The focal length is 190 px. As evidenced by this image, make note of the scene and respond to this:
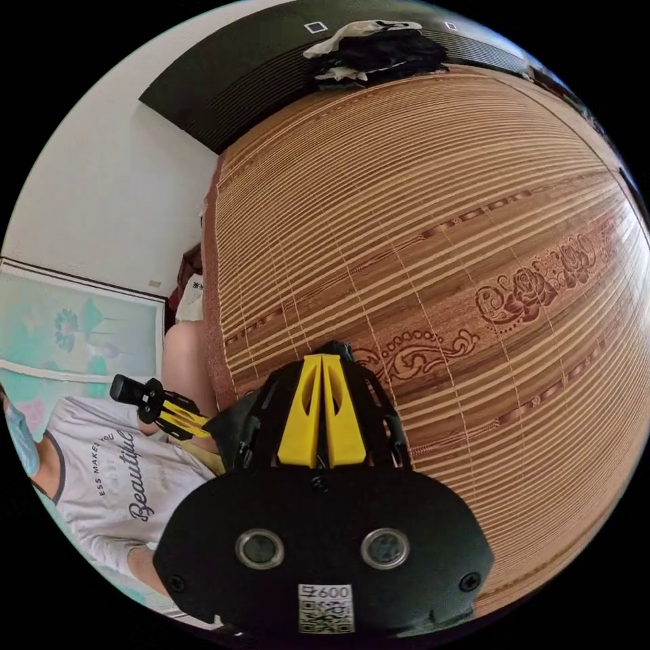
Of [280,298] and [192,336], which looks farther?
[192,336]

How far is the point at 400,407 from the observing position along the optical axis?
19.4cm

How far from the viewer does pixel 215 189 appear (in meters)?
0.485

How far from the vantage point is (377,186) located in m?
0.238

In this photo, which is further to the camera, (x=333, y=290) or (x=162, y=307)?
(x=162, y=307)

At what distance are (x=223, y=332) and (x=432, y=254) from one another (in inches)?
14.73

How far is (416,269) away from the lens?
0.206 metres

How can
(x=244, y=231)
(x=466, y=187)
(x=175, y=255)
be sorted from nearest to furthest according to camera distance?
(x=466, y=187) < (x=244, y=231) < (x=175, y=255)

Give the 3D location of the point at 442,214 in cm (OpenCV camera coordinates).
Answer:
(15.4, -15.4, 19.5)

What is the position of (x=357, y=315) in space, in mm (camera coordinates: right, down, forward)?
(39, -20, 232)

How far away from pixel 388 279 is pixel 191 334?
1.855 feet

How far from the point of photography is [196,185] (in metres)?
0.874

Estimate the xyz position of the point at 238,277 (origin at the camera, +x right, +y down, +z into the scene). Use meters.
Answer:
(-0.172, -0.108, 0.344)

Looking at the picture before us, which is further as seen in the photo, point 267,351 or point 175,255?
point 175,255

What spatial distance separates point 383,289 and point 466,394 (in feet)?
0.502

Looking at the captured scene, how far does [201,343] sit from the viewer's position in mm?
488

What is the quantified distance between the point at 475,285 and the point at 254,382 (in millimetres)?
340

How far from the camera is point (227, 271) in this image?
1.200 ft

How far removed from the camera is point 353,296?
9.35 inches

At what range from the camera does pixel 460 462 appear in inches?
5.96

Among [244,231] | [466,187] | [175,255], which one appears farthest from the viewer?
[175,255]

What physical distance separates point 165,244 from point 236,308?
65.47 inches

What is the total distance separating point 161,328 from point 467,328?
2.520 meters
